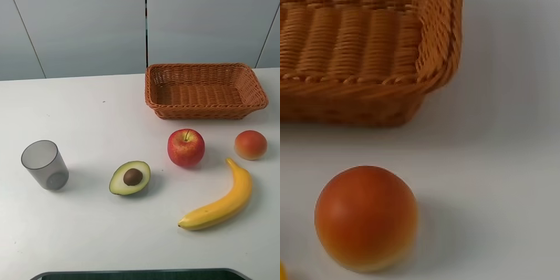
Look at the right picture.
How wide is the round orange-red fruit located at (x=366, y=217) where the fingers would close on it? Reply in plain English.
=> 6.5 centimeters wide.
